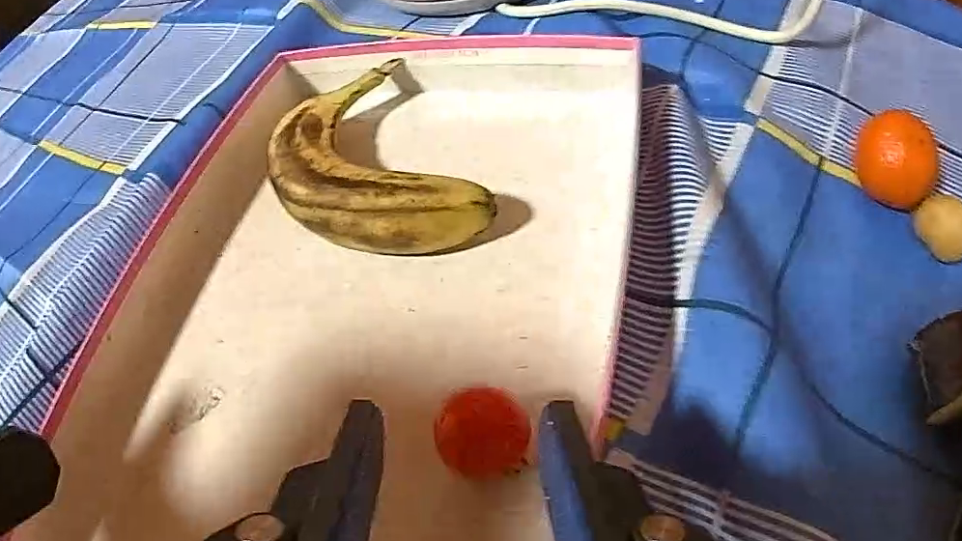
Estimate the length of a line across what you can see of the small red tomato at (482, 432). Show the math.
Actual size ≈ 2.7 cm
Opposite edges: (482, 386), (482, 481)
Size in pixels = 481 − 386 = 95 px
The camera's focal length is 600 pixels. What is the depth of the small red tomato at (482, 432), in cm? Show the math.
Depth = focal length × actual size ÷ size in pixels = 600 × 2.7 ÷ 95 = 17.1 cm
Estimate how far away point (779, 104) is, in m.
0.23
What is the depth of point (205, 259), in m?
0.25
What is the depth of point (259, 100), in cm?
28.1
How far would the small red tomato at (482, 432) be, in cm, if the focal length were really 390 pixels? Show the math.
Depth = focal length × actual size ÷ size in pixels = 390 × 2.7 ÷ 95 = 11.1 cm
